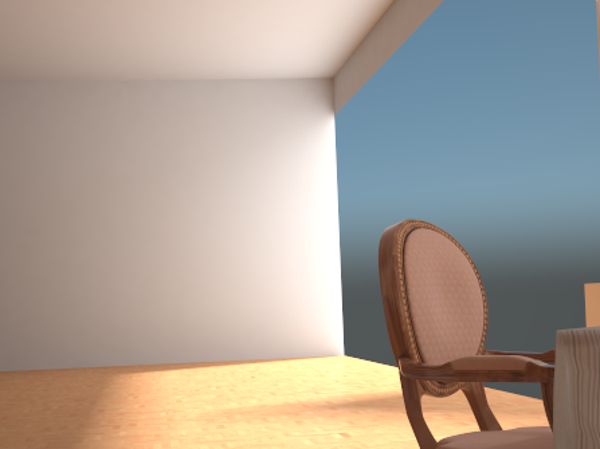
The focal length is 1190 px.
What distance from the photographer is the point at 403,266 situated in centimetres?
267

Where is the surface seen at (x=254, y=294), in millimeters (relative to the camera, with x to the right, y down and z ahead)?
(-647, 993, 16864)

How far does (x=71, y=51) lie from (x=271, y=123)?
10.9 ft

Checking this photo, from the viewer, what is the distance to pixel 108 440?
6.90 metres

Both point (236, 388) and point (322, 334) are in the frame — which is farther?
point (322, 334)

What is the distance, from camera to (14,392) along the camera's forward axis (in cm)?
1172

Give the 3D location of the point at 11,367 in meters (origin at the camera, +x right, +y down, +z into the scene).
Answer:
(-3.97, 1.98, 16.36)

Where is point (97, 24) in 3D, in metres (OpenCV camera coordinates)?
(-2.28, -2.25, 13.56)

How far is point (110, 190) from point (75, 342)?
2167 millimetres

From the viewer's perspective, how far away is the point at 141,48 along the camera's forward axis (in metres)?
14.9

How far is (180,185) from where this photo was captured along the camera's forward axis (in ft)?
55.3

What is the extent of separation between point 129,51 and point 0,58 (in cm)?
164

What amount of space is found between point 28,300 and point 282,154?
410 cm

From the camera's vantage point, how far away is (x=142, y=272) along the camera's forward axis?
16.7 meters

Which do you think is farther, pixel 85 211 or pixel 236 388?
pixel 85 211

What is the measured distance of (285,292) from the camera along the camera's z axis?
55.5ft

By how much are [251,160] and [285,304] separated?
2116 millimetres

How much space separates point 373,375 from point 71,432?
5.00 m

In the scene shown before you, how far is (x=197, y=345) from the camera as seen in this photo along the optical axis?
16711 millimetres

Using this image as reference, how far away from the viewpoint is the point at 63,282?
16.5m
